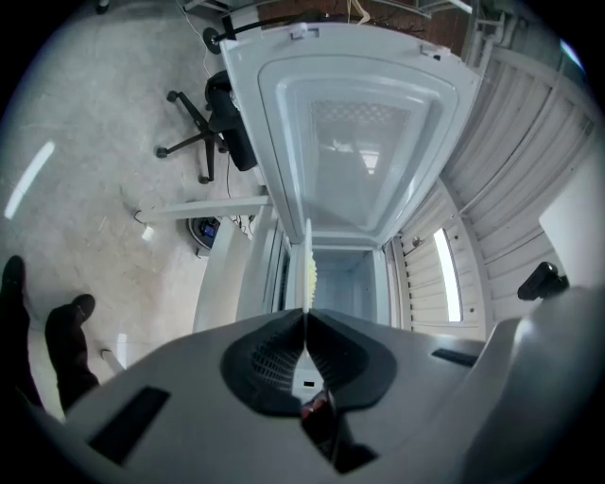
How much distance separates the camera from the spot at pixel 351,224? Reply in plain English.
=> The spot at pixel 351,224 sits 9.7 in from the camera.
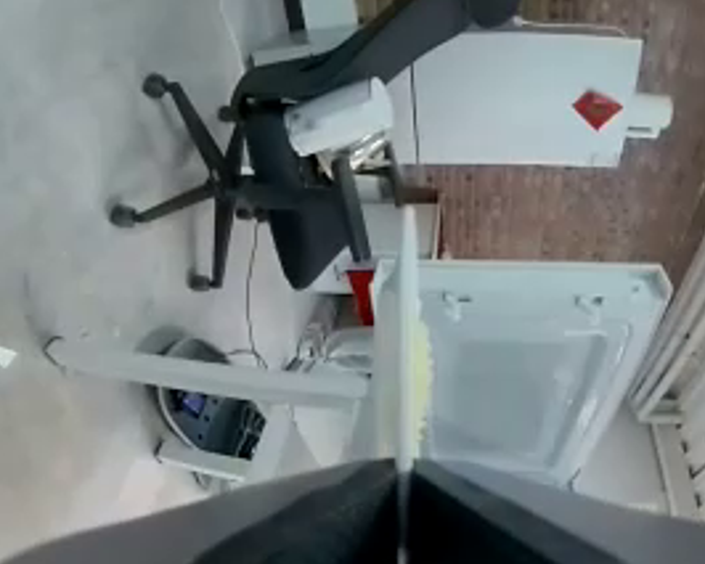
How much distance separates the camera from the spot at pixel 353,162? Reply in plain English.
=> The spot at pixel 353,162 sits 41.2 in from the camera.
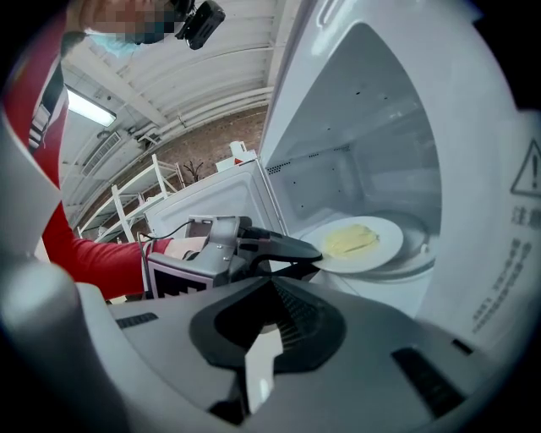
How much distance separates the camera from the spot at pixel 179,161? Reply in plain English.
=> The spot at pixel 179,161 sits 69.5 in from the camera.
